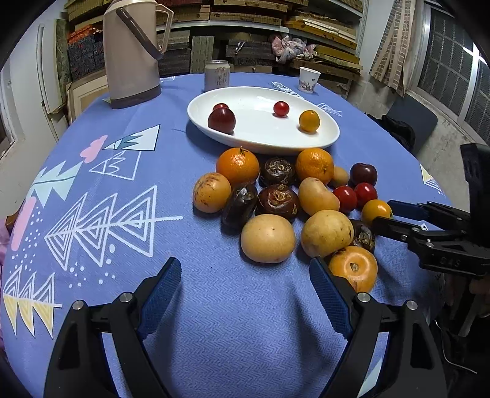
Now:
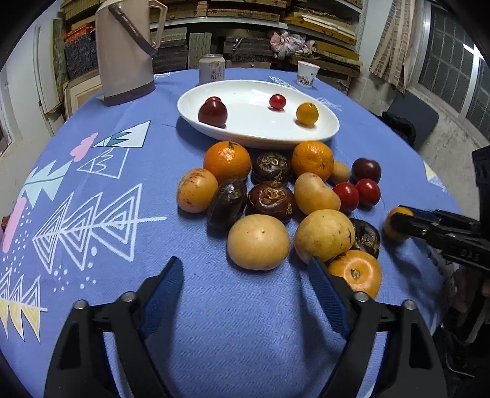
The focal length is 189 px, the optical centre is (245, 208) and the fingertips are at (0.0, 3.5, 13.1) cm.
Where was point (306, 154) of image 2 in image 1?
[309, 160]
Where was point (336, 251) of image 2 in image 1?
[338, 246]
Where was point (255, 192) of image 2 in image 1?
[264, 195]
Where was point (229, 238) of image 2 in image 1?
[242, 235]
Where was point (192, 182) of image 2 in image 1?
[208, 185]
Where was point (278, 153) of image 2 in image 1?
[283, 159]
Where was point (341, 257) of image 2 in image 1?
[342, 252]
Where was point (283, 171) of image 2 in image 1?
[288, 176]
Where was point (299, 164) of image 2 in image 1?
[302, 170]
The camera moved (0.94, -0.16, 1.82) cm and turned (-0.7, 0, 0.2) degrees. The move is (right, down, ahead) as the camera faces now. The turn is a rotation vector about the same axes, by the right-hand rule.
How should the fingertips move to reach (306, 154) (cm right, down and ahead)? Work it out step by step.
Match in image 1: (309, 160)
Lens distortion: small
Without the rotation = (309, 160) rotated by (0.7, 0, -0.2) degrees = (309, 157)
Parallax in x = 309 - 306 = 3 px, too small to triangulate
Depth: about 17.2 cm
Right of the camera: about 5.9 cm
Down from the camera: about -5.2 cm
Offset = (right, down, depth) - fingertips = (5.9, -5.2, 17.2) - (0.0, 3.5, 13.1) = (5.9, -8.7, 4.1) cm
If I closed now, would that point be between the fingertips? no
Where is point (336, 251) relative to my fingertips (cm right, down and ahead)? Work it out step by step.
Match in image 1: (338, 246)
Lens distortion: too large to triangulate
Depth: about 11.1 cm
Right of the camera: about 6.0 cm
Down from the camera: about 2.8 cm
Offset = (right, down, depth) - fingertips = (6.0, 2.8, 11.1) - (0.0, 3.5, 13.1) = (6.0, -0.7, -2.0) cm
If I closed now, would that point be between the fingertips? no
